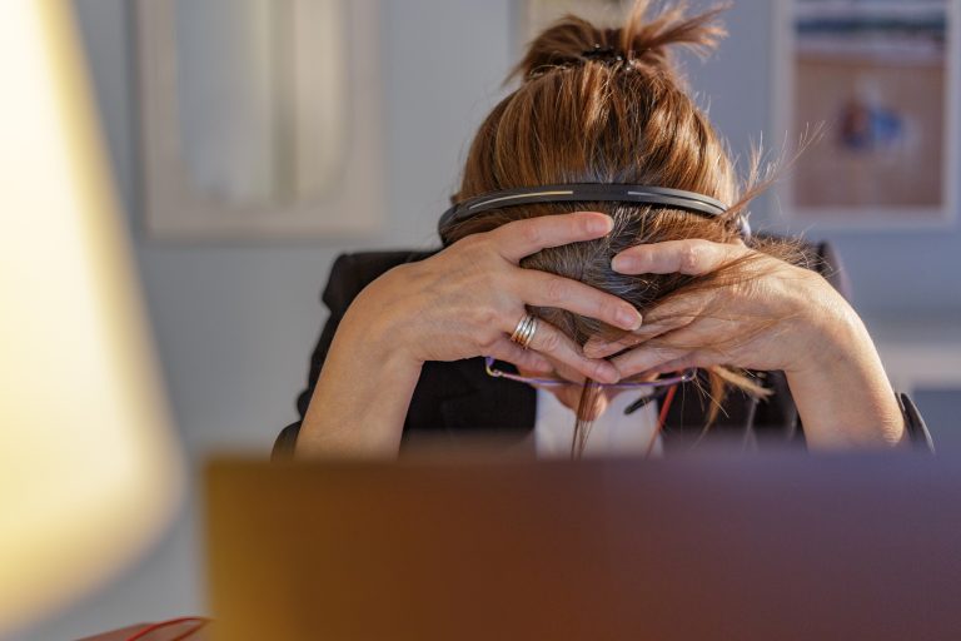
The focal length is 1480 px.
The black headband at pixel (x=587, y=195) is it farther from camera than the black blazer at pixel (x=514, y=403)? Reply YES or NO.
NO.
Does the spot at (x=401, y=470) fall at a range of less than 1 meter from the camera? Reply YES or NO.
YES.
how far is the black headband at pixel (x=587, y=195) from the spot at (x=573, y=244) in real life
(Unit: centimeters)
Just about 2.6 centimeters.
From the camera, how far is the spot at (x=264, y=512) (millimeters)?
About 471 millimeters from the camera.
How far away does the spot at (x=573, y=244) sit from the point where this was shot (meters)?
About 0.755 meters.
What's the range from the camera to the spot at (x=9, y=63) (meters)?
Close to 0.766 meters.
